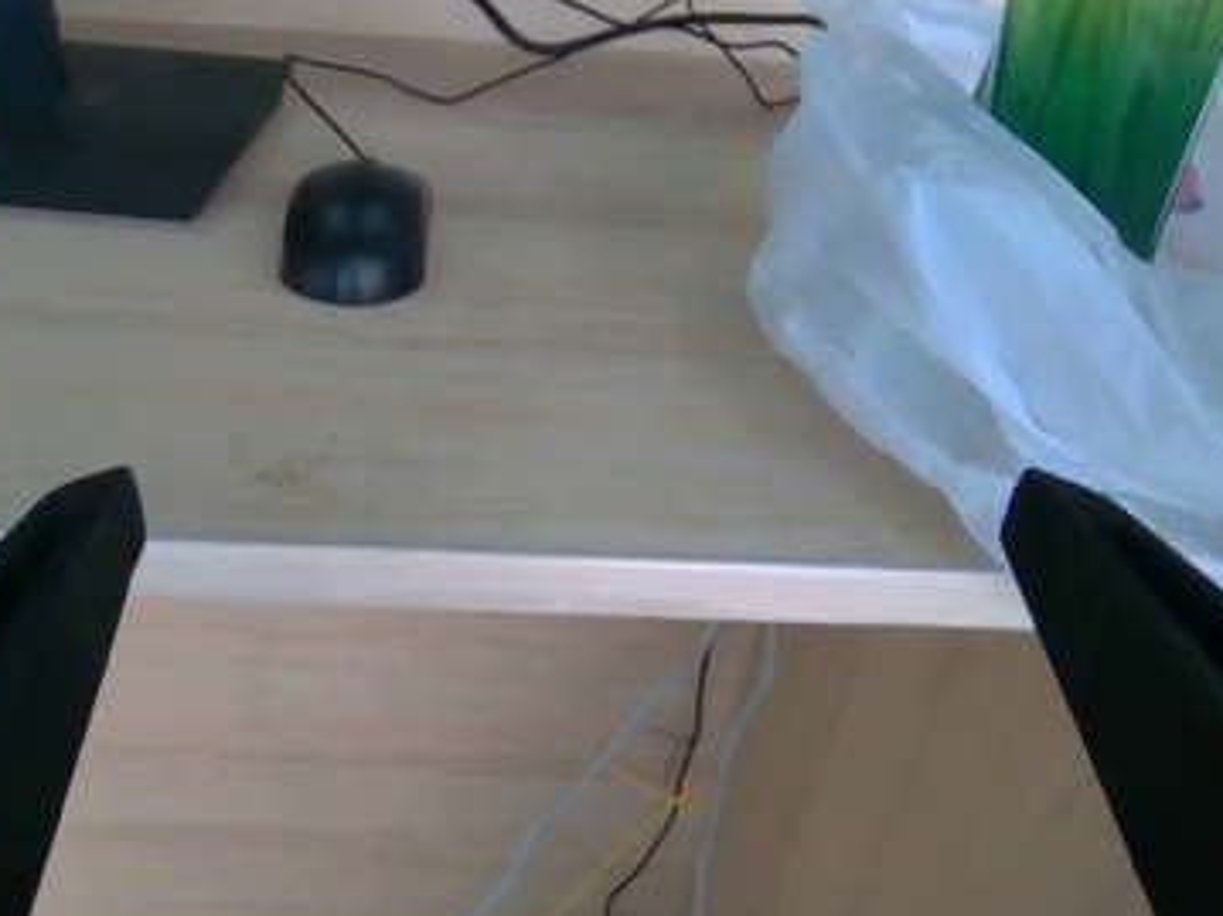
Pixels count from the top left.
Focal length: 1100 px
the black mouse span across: 0.05 m.
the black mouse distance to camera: 0.38 m.
